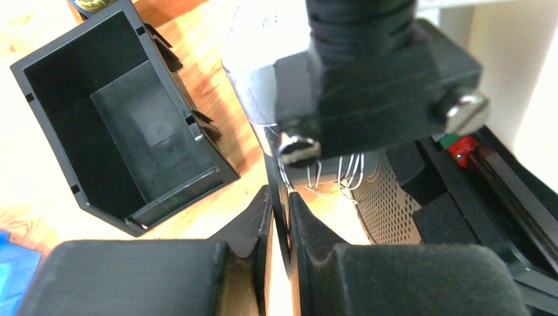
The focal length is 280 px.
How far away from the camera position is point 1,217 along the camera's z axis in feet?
1.04

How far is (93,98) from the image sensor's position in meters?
0.32

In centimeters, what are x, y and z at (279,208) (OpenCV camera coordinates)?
(-0.2, 2.1, 12.6)

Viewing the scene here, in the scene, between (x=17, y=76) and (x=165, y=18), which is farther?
(x=165, y=18)

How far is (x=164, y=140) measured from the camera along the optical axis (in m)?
0.31

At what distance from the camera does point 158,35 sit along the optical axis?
25.8 cm

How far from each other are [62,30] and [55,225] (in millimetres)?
224

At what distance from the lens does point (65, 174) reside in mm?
235

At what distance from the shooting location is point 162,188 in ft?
1.01

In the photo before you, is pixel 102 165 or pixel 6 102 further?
pixel 6 102

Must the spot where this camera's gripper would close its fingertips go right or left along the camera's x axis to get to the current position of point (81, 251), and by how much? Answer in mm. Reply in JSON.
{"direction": "left", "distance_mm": 23}

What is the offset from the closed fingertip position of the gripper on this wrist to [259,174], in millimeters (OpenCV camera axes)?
(-26, -4, 156)

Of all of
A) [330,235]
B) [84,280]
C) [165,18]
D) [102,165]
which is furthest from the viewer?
[165,18]

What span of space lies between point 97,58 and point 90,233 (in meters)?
0.19

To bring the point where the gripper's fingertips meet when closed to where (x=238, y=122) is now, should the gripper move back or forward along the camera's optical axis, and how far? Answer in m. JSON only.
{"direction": "forward", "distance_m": 0.160}

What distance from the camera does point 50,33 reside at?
0.33 m

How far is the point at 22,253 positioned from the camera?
29.9 centimetres

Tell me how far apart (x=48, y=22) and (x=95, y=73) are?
112 mm

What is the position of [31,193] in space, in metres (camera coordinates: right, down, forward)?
(-0.285, 0.037, 0.317)

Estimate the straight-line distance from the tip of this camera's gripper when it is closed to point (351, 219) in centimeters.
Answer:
16.9

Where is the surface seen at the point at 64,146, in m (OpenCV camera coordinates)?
(-0.187, -0.012, 0.240)

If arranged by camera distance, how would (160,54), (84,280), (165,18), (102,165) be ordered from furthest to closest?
1. (165,18)
2. (102,165)
3. (160,54)
4. (84,280)

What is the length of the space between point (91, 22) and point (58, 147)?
0.365 feet

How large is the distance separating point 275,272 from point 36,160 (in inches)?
11.73

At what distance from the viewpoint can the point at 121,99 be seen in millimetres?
316
